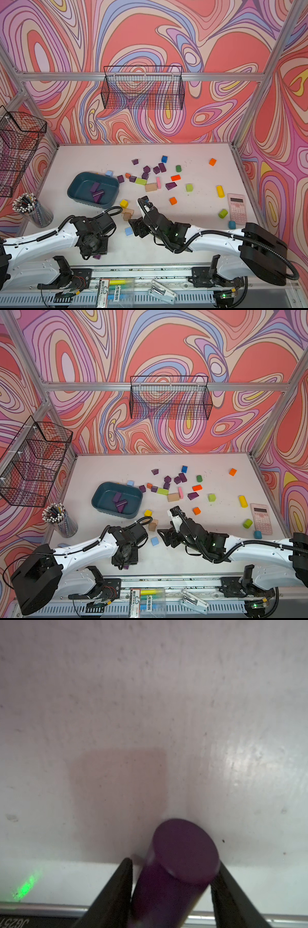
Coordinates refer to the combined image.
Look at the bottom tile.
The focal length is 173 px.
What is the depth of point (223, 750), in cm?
7.2
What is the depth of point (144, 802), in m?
0.083
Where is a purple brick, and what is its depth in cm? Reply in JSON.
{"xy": [184, 849], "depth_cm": 7.7}
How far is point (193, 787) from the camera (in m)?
0.079
